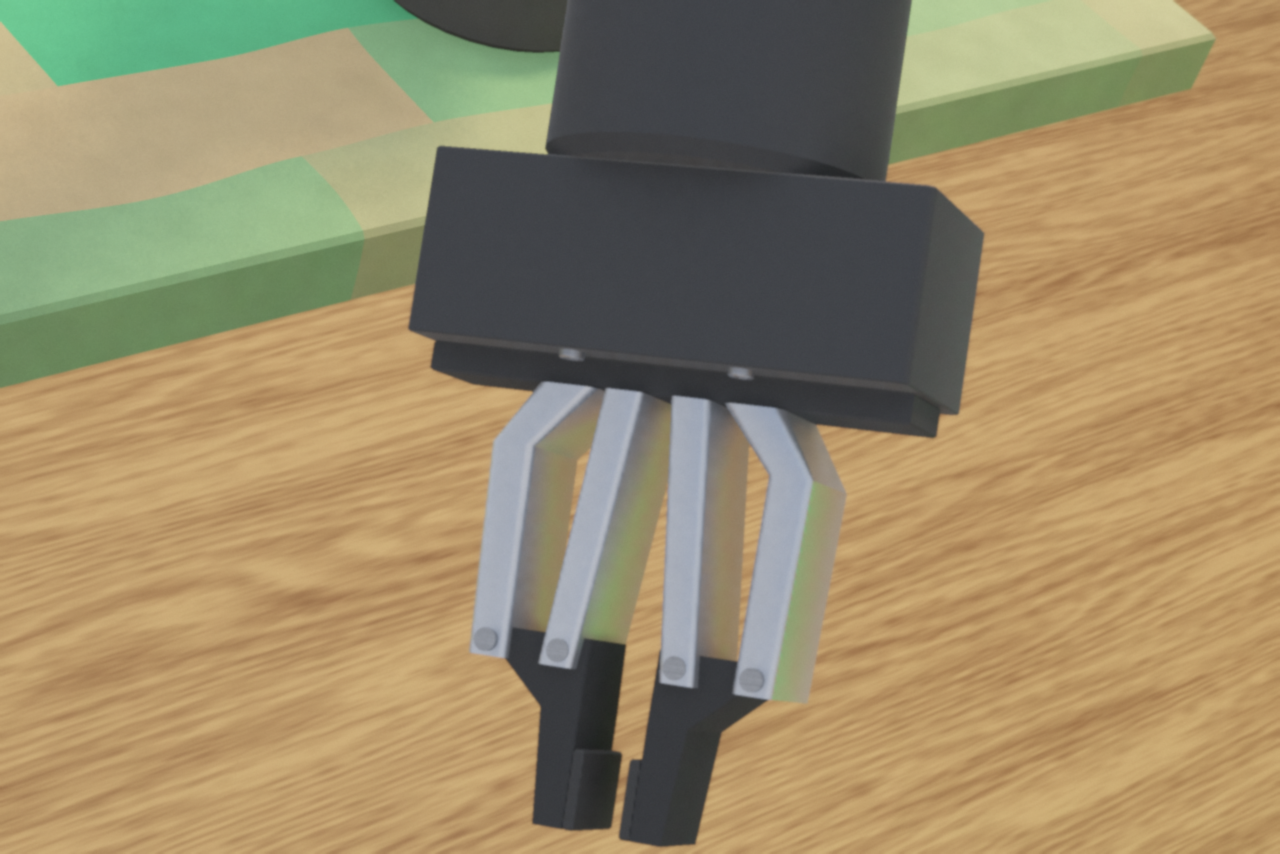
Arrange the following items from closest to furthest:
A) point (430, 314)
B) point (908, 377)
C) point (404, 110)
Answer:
point (908, 377)
point (430, 314)
point (404, 110)

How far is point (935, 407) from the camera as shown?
485 mm

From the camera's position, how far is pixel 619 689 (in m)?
0.502

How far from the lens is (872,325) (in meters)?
0.462

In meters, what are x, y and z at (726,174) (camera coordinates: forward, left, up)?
(0.475, -0.016, 0.047)

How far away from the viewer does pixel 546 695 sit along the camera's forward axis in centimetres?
48.6

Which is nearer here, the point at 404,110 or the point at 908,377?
the point at 908,377

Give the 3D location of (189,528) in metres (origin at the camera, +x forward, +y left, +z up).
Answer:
(1.955, 0.343, -0.077)

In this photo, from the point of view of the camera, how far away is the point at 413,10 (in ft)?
3.004

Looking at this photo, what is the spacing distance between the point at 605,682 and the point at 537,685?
0.049 feet

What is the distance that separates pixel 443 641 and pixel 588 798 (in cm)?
146.2

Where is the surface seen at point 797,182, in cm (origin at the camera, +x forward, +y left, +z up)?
(47.0, -2.9, 4.5)

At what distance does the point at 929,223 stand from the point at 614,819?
4.694 ft

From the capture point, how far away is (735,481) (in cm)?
49.5

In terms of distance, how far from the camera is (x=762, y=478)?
2.180m

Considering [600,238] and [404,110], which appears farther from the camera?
[404,110]

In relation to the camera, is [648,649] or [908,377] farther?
[648,649]

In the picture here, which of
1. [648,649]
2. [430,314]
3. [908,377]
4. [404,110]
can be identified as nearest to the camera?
[908,377]

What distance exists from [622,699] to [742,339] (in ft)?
4.895

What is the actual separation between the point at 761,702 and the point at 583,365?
73 mm

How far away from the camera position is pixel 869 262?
1.521ft

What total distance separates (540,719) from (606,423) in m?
0.057

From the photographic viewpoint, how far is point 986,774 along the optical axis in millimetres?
1991
